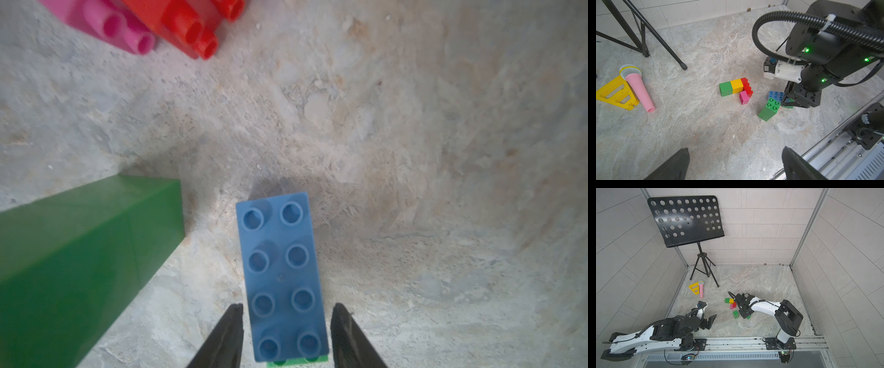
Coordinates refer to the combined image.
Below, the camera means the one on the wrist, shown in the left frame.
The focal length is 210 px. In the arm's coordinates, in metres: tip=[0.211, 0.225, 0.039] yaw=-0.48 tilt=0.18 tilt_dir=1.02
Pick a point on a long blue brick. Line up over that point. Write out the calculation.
Long blue brick: at (281, 274)
Going straight down, the gripper lands at: (287, 311)
Offset right in the image ≈ -0.003 m
Offset up in the image ≈ 0.023 m
Image right, in the arm's axes = (cos(yaw), sin(yaw)) = (cos(-0.48), sin(-0.48)) = (0.887, -0.462)
Image up, in the arm's axes = (-sin(yaw), cos(yaw)) = (0.462, 0.887)
Move = offset right × image right + offset up × image up = -0.003 × (0.887, -0.462) + 0.023 × (0.462, 0.887) = (0.008, 0.022) m
New position = tip + move = (0.211, 0.225) + (0.008, 0.022) = (0.219, 0.247) m
Length of the move = √(0.008² + 0.022²) = 0.023 m
Already lined up (within 0.02 m)? 0.023 ≥ 0.02, so no
